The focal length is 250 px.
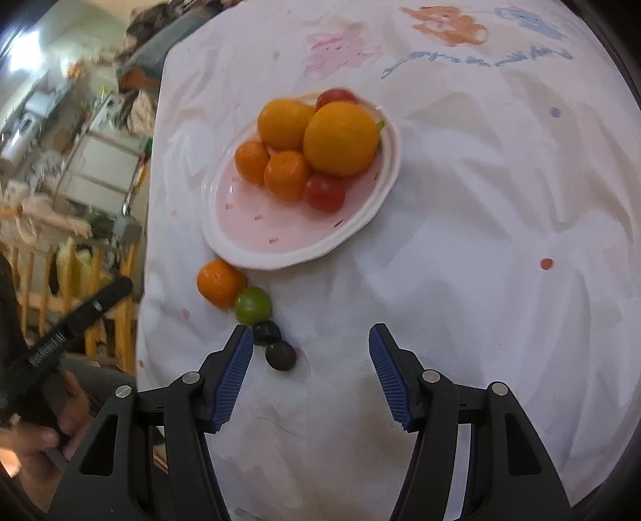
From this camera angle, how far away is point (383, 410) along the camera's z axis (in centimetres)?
12.1

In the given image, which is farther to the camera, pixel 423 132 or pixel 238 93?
pixel 238 93

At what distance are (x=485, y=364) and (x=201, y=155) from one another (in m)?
0.36

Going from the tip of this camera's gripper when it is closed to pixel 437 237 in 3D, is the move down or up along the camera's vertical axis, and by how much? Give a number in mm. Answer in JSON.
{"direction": "up", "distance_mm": 54}

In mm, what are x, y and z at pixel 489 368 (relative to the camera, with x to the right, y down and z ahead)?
(92, 52, 94)

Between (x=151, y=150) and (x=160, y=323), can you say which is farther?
(x=151, y=150)

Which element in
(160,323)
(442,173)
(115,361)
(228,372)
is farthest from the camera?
(115,361)

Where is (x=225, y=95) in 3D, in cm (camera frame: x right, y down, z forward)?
(-13.7, -27.5, 31.0)

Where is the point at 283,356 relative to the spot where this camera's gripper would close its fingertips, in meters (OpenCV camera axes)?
(-0.020, 0.027, 0.039)

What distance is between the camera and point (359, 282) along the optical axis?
161 mm

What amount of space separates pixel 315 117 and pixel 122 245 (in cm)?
214.1

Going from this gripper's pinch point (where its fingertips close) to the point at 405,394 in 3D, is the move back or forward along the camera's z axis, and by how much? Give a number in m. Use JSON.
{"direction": "back", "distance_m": 0.068}

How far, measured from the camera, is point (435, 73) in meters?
0.15

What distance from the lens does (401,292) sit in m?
0.14

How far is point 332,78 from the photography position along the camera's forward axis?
22.7cm

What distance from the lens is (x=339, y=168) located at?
0.17 m

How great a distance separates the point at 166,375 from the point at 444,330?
26.6cm

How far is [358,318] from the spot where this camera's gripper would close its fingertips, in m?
0.04

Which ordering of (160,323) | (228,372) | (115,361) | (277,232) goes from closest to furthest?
(228,372), (277,232), (160,323), (115,361)

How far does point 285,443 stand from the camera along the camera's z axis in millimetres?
148

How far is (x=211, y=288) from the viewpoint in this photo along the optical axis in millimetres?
193

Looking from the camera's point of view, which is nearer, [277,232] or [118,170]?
[277,232]

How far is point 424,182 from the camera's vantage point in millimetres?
153

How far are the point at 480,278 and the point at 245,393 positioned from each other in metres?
0.19

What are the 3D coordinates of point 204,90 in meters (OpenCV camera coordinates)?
(-0.195, -0.321, 0.336)

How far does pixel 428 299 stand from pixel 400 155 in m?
0.10

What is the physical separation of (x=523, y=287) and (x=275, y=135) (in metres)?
0.22
